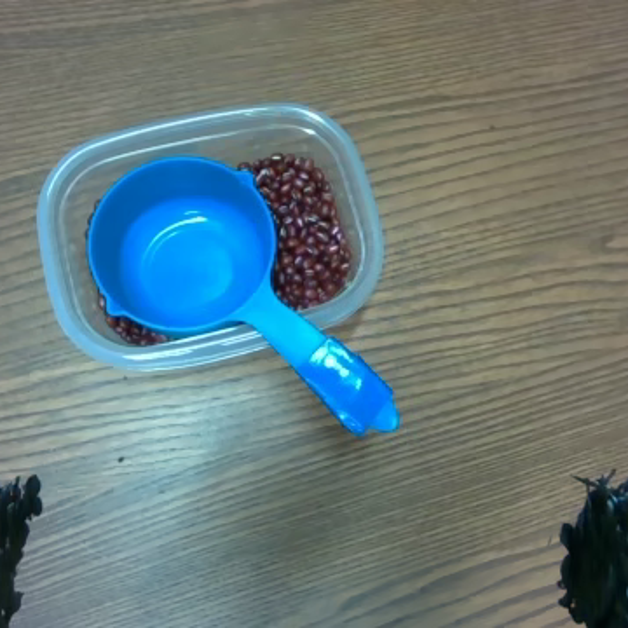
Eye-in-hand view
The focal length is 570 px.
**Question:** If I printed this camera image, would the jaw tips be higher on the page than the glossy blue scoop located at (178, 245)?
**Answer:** No.

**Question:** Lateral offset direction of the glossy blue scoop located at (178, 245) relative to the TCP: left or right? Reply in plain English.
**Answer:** Left.

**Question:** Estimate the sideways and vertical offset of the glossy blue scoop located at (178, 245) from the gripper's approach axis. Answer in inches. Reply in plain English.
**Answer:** It's 2.7 inches left and 0.9 inches down in the gripper's frame.

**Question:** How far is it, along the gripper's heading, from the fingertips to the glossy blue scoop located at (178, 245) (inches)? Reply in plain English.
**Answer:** Around 8.7 inches forward.

